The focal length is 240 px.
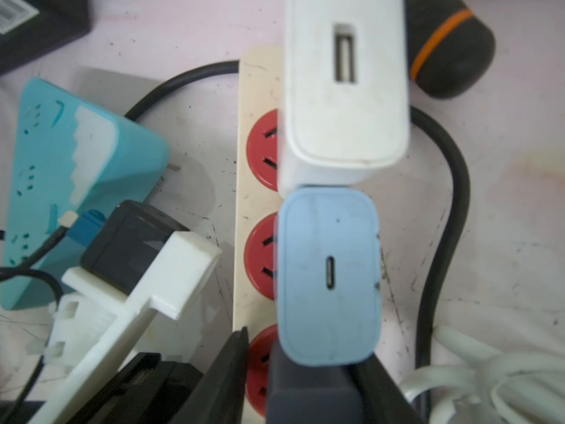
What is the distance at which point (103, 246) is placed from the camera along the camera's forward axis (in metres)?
0.11

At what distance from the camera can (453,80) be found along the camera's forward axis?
0.10 m

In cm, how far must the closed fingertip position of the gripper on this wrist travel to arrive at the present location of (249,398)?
2.4

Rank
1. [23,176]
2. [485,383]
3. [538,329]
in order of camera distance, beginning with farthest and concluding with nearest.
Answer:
[23,176] → [538,329] → [485,383]

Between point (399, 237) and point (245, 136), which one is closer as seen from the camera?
point (245, 136)

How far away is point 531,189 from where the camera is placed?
0.12 metres

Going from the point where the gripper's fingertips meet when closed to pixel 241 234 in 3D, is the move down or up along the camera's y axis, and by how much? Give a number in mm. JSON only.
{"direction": "up", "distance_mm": 40}

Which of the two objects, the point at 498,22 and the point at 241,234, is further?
the point at 498,22

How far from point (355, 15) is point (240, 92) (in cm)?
6.6

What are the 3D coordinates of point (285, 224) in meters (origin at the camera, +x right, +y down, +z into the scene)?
(0.001, 0.003, 0.062)

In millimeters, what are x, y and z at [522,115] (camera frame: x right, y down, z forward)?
(126, -47, 118)

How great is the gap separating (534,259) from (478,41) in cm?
10.2

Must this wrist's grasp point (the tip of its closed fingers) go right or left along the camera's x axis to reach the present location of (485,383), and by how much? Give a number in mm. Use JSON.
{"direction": "right", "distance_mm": 75}

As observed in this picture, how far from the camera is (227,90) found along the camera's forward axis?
168 millimetres

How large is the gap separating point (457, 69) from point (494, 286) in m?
0.10

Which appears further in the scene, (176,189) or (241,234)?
(176,189)

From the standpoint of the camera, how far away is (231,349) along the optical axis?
0.266 ft

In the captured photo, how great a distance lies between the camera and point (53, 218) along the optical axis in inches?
5.52

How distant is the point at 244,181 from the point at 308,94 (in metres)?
0.06

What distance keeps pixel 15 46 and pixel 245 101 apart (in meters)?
0.24

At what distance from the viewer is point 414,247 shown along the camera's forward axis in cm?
13.0

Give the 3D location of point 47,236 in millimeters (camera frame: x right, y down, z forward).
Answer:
(-133, 13, 140)

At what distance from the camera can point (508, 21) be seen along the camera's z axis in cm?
12.2

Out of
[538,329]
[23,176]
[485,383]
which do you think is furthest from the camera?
[23,176]

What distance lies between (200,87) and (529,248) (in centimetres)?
21.9

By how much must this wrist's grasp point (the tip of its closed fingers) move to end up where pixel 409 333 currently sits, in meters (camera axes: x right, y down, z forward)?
(0.065, 0.013, 0.032)

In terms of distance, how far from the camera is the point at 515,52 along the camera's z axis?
0.12 m
